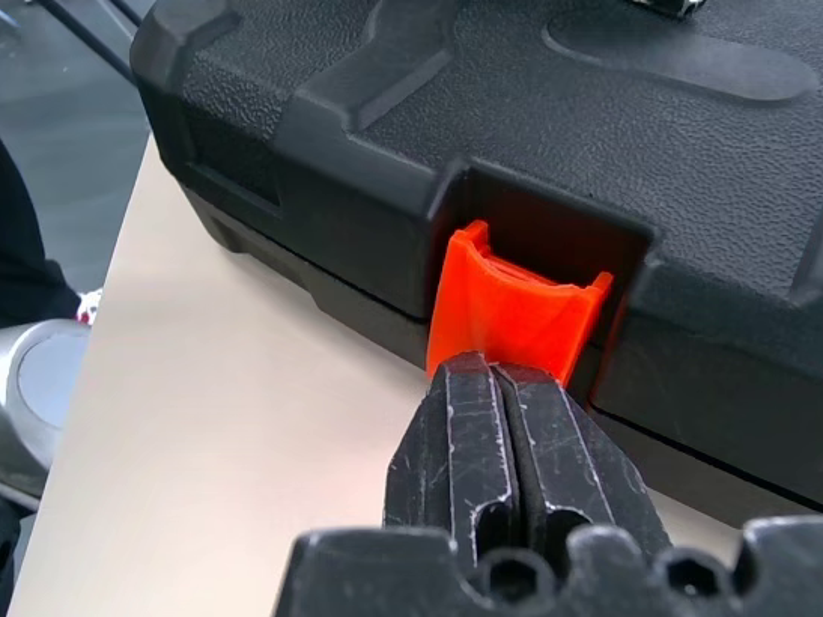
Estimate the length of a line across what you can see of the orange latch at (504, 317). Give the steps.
True span ≈ 2.6 cm
Opposite edges: (438, 290), (581, 349)
Span in the image = √((581 − 438)² + (349 − 290)²) = 155 px
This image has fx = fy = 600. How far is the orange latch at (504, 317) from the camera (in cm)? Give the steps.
Distance = focal length × true span ÷ span in the image = 600 × 2.6 ÷ 155 = 10.1 cm
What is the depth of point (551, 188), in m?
0.097
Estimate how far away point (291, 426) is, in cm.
15.0
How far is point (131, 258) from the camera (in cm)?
18.5
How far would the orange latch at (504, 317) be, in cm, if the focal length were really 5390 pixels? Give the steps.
Distance = focal length × true span ÷ span in the image = 5390 × 2.6 ÷ 155 = 90.4 cm
